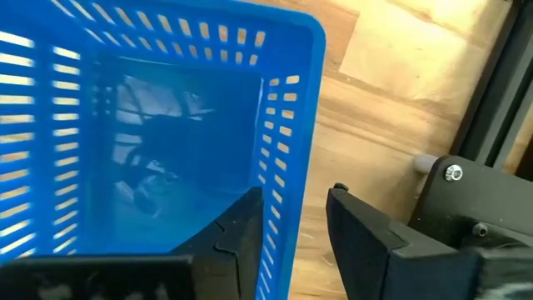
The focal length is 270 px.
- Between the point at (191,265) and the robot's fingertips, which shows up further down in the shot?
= the point at (191,265)
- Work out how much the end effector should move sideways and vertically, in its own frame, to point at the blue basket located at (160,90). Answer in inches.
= 2.7 left, 1.4 up
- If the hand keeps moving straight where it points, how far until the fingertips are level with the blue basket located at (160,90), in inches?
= 1.9
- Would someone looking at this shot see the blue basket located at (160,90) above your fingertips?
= yes
